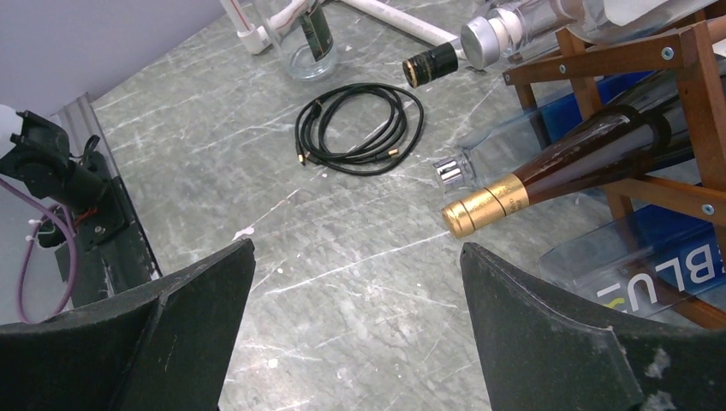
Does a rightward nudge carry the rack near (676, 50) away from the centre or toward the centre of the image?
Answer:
Away from the centre
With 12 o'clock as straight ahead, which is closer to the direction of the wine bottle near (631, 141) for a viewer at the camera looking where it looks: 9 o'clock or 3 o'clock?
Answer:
3 o'clock
